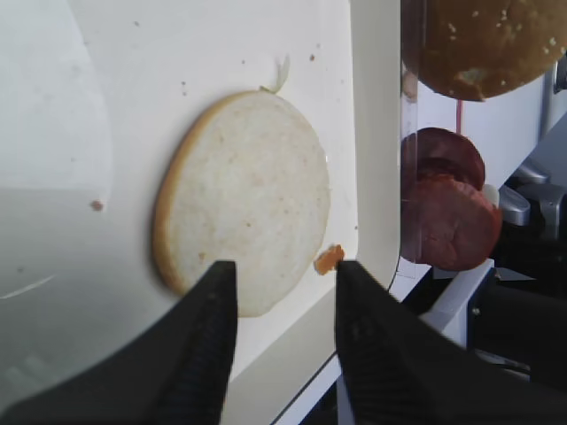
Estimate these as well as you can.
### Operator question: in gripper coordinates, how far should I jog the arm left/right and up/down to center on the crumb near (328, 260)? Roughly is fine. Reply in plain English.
The in-plane displacement from the gripper axis to the crumb near (328, 260) amounts to 2 cm to the right and 5 cm down.

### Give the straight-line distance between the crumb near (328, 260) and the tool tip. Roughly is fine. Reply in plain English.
The Euclidean distance from the gripper fingertips to the crumb near (328, 260) is 13 cm.

